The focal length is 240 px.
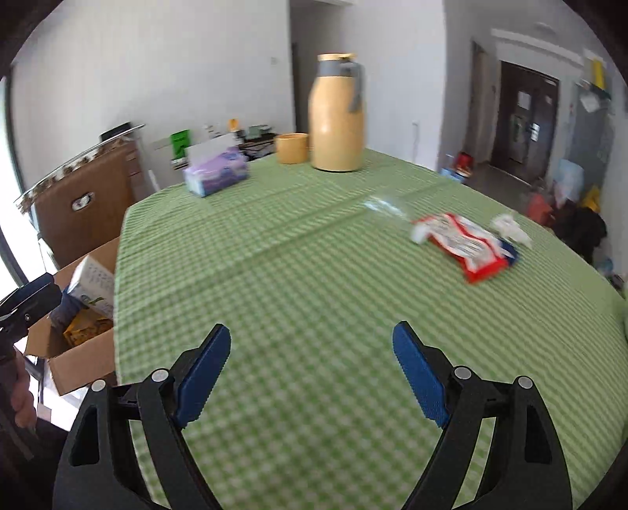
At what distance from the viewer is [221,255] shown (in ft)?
1.099

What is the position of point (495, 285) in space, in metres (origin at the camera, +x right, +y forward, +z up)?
(0.255, 0.265, -0.035)

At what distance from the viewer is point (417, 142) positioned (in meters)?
2.480

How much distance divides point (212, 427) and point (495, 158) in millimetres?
5122

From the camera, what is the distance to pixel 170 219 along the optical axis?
1.444 ft

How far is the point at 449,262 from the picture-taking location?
12.01 inches

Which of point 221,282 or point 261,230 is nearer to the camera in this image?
point 221,282

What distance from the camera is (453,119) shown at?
2193 millimetres

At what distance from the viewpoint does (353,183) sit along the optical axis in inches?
20.48

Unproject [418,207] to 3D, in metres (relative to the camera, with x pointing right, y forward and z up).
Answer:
(0.207, 0.431, 0.102)

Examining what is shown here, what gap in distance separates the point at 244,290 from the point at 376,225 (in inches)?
9.14

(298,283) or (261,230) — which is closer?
(298,283)

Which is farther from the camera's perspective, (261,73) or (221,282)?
(261,73)

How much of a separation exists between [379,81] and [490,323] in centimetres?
330.7

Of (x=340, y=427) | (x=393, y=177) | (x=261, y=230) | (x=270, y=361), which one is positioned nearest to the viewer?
(x=340, y=427)

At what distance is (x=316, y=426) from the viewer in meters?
0.162

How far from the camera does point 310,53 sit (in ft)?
9.764

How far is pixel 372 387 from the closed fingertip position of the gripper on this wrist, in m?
0.107

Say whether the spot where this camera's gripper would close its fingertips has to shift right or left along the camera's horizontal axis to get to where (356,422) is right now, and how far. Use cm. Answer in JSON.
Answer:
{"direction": "right", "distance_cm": 3.5}

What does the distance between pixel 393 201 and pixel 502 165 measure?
4659 mm

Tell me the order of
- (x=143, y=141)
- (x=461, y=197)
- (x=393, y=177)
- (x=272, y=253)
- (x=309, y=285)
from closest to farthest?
1. (x=309, y=285)
2. (x=272, y=253)
3. (x=461, y=197)
4. (x=393, y=177)
5. (x=143, y=141)

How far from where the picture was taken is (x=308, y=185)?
0.517 meters

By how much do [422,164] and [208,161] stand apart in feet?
9.132

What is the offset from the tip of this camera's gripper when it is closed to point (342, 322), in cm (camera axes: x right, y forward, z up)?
(3.0, 11.4, -2.8)

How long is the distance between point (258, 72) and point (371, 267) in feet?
9.105

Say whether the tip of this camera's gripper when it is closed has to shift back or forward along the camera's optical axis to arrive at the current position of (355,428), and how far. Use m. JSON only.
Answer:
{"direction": "forward", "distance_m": 0.029}

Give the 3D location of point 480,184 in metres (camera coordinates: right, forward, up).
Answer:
(2.242, 2.538, 1.009)
